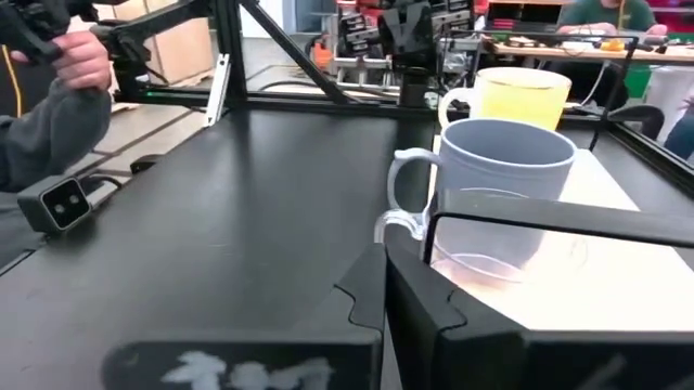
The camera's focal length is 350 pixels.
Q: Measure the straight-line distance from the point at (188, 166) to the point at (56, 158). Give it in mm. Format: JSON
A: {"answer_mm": 386}
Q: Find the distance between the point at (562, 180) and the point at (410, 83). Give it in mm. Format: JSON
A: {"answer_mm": 502}
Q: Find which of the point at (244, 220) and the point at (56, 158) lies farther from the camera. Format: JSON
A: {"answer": "point at (56, 158)"}
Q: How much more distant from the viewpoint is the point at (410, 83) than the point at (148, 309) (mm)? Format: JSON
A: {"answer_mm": 391}
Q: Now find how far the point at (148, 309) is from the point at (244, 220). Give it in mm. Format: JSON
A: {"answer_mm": 134}
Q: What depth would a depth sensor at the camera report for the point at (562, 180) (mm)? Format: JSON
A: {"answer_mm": 212}
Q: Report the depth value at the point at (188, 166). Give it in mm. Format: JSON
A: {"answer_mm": 497}
